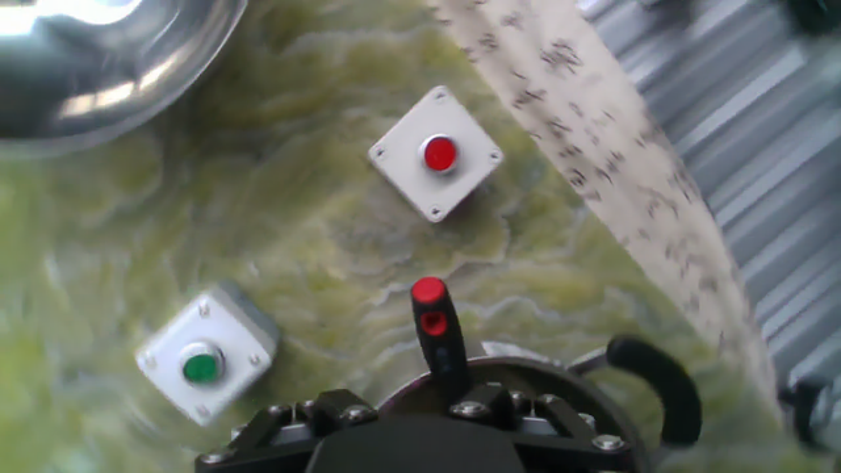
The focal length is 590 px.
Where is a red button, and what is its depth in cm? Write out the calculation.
Pixel: (439, 150)
Endpoints: (440, 137), (440, 171)
Apparent size = 171 - 137 = 34 px
True size ≈ 2.4 cm
Distance from the camera = focal length · true size / apparent size = 590 · 2.4 / 34 = 41.6 cm
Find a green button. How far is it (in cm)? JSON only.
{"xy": [203, 368], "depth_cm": 42.5}
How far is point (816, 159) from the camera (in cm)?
56.6
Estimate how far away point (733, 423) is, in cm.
57.3
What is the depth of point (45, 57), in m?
0.441
